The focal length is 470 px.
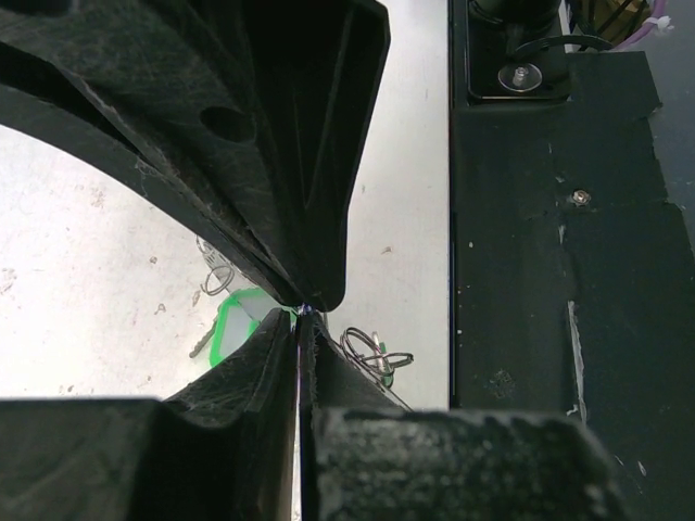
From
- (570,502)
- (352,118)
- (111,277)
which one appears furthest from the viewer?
(111,277)

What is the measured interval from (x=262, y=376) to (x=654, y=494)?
0.753ft

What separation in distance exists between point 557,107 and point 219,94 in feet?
1.098

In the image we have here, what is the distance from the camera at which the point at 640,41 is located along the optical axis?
36.5 cm

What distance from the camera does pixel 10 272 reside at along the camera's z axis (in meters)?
0.313

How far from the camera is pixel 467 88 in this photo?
35.4 cm

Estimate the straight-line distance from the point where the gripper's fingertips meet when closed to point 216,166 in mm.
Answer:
75

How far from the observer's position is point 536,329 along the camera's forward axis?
27.0cm

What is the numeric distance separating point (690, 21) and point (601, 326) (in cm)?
26.5

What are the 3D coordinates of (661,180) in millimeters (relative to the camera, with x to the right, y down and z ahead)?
(197, -50, 308)

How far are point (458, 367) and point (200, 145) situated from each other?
0.718ft

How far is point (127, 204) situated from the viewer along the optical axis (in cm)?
33.3

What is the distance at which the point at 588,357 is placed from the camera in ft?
0.853

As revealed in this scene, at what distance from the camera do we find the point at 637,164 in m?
0.315

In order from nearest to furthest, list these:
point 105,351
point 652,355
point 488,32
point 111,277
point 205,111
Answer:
point 205,111
point 652,355
point 105,351
point 111,277
point 488,32

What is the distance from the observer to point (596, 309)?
0.272 meters

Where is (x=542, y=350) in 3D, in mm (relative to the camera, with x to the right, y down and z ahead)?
(106, 49, 264)

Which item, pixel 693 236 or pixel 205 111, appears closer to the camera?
pixel 205 111

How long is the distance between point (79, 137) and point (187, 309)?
22.4 cm

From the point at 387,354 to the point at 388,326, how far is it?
17 millimetres

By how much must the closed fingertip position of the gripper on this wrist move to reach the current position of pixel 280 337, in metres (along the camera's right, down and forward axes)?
(-0.001, 0.000, -0.033)

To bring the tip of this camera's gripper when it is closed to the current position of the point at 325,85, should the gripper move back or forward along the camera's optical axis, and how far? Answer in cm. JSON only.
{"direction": "back", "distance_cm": 4.7}

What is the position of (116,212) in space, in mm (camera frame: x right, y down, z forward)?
(-168, -35, 330)

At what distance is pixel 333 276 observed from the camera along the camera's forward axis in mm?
124

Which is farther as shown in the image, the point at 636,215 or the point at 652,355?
the point at 636,215

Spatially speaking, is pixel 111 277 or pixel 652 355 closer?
pixel 652 355

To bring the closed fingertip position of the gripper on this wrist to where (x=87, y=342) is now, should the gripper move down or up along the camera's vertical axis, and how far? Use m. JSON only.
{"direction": "down", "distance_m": 0.033}
